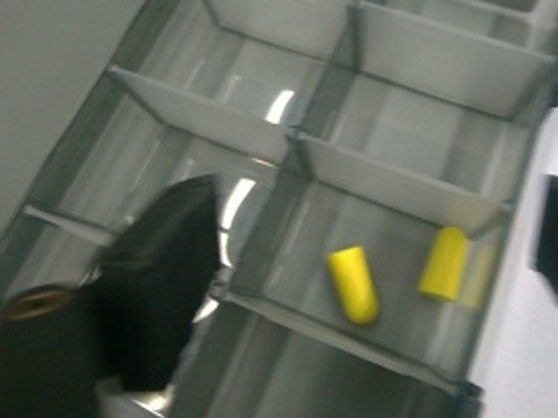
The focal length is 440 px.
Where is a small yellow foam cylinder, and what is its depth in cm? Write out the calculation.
Position in the image: (347, 262)
Opposite edges: (343, 249), (366, 323)
Size in pixels = sqrt((366 - 343)^2 + (323 - 249)^2) = 77 px
True size ≈ 2.5 cm
Distance = focal length * true size / size in pixels = 440 * 2.5 / 77 = 14.3 cm
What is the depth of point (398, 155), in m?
0.167
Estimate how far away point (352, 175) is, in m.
0.141
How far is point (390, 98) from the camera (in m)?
0.174
